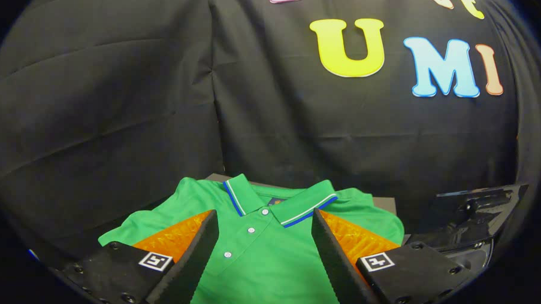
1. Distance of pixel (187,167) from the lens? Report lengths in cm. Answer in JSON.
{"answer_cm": 78.9}
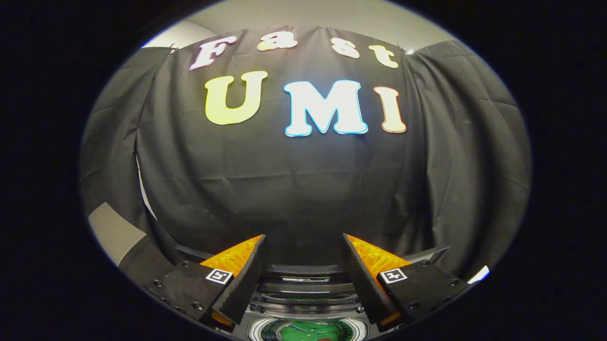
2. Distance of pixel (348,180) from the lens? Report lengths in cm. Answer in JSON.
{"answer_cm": 69.4}
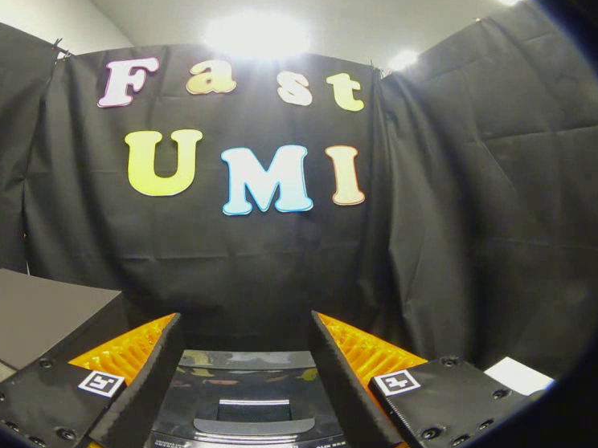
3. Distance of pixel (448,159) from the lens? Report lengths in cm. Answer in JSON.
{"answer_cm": 93.7}
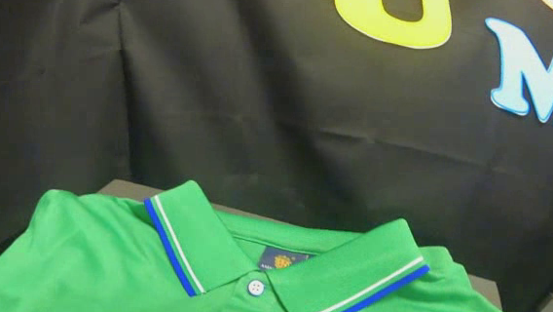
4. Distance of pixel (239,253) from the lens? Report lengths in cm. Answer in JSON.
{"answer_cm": 18.2}
